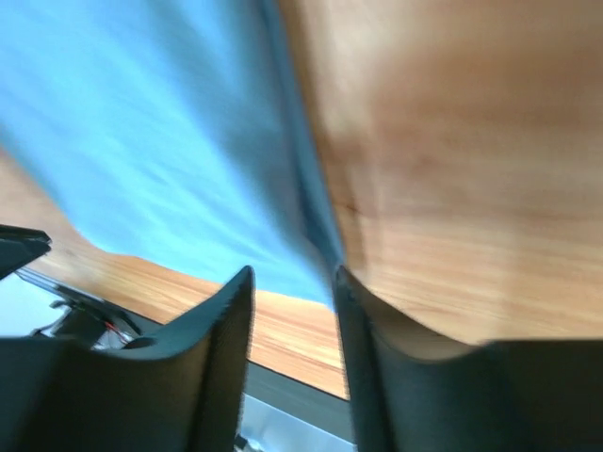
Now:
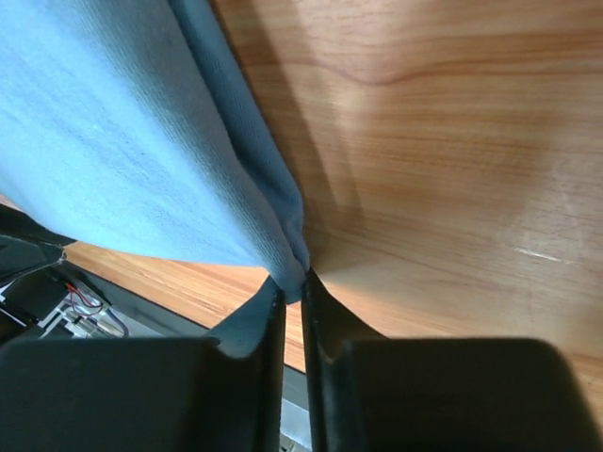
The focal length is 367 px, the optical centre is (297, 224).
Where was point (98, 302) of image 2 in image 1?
[130, 338]
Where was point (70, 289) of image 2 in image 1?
[108, 327]
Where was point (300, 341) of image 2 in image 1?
[320, 359]
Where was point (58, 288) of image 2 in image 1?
[99, 327]
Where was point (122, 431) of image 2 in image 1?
on the gripper
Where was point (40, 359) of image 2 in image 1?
on the gripper
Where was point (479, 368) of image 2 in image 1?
on the gripper
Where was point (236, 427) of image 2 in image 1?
on the gripper
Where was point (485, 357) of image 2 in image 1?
on the gripper
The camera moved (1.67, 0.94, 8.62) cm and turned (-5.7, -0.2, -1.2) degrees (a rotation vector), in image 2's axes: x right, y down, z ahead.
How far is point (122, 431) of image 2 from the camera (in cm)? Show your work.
In image 1: it moves with the camera, so can't triangulate
Depth by eye ~ 2.9 cm
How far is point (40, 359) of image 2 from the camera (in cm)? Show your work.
In image 1: it moves with the camera, so can't triangulate
Depth by eye ~ 3.3 cm
